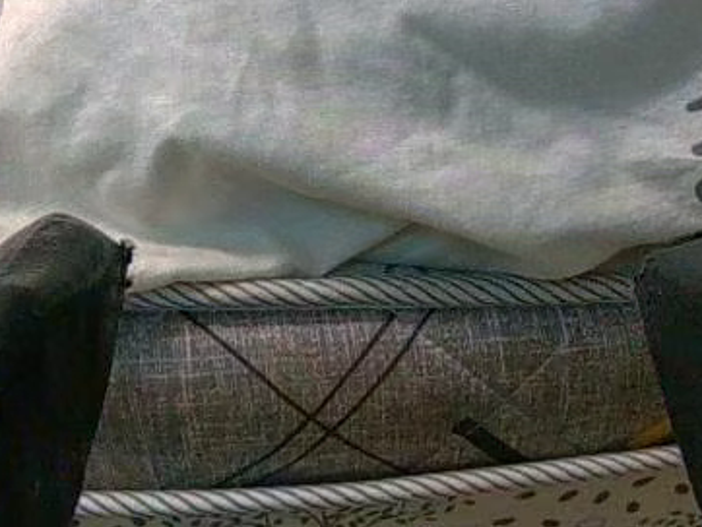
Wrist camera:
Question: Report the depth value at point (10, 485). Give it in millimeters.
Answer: Estimated at 67 mm.

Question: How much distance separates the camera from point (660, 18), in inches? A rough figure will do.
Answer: Point (660, 18) sits about 7 in away.

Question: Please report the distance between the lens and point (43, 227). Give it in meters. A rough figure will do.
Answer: The depth is 0.09 m.

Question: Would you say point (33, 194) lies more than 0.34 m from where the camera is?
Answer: No.

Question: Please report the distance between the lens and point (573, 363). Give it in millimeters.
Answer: The camera is 243 mm from point (573, 363).

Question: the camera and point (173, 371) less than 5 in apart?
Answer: No.

